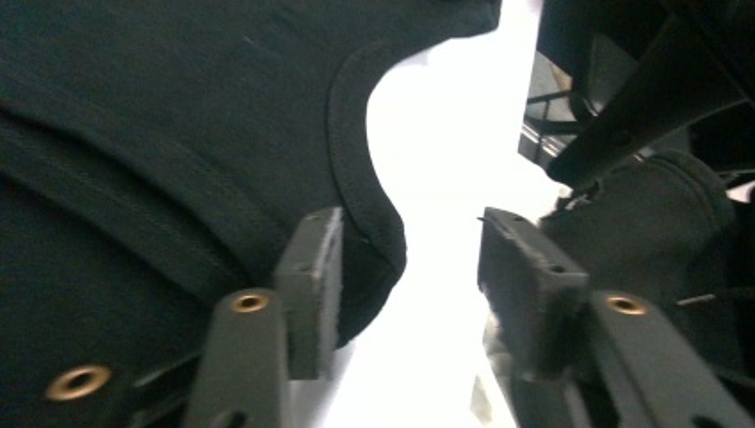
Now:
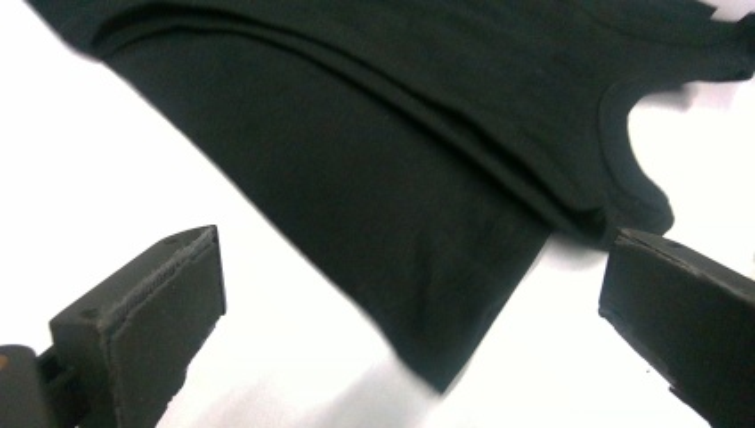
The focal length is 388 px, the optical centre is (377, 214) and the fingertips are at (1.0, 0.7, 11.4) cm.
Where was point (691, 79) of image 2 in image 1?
[443, 38]
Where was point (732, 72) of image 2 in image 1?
[476, 24]
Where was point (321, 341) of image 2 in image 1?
out of view
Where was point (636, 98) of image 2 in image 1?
[381, 72]
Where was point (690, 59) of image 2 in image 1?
[437, 16]
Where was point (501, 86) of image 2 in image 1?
[179, 73]
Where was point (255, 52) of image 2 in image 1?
out of view
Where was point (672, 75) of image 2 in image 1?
[422, 37]
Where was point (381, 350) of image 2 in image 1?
out of view
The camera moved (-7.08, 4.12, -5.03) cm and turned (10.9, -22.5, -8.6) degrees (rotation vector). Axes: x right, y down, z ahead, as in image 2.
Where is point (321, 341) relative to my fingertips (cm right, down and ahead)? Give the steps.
Match in image 1: out of view, so can't triangulate
Depth by eye ≈ 12.9 cm
Right of the camera = (x - centre x) · depth / focal length = (321 - 377) · 12.9 / 388 = -1.9 cm
Down from the camera = (y - centre y) · depth / focal length = (341 - 214) · 12.9 / 388 = 4.2 cm
From the fingertips = (right, down, depth) - fingertips = (-1.9, 4.2, 12.9) - (1.0, 0.7, 11.4) = (-2.9, 3.5, 1.5) cm
Would closing now pinch that exact spot? no
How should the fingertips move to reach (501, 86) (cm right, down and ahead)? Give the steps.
Match in image 1: (179, 73)
Lens distortion: small
Without the rotation = (179, 73) rotated by (-10.9, 22.5, 8.6) degrees = (365, 149)
Parallax in x = 365 - 501 = -136 px
Pixels from centre = 365 - 377 = -12 px
Depth = (focal length · move right - pixels from centre · move ahead) / parallax = (388 · (-7.08) - (-12) · (-5.03)) / (-136) = (-2747.04 - 60.36) / (-136) = -2807.4 / (-136) = 20.6 cm
Right of the camera = (x - centre x) · depth / focal length = (501 - 377) · 20.6 / 388 = 6.6 cm
Down from the camera = (y - centre y) · depth / focal length = (86 - 214) · 20.6 / 388 = -6.8 cm
From the fingertips = (right, down, depth) - fingertips = (6.6, -6.8, 20.6) - (1.0, 0.7, 11.4) = (5.6, -7.5, 9.2) cm
Would closing now pinch that exact spot? no
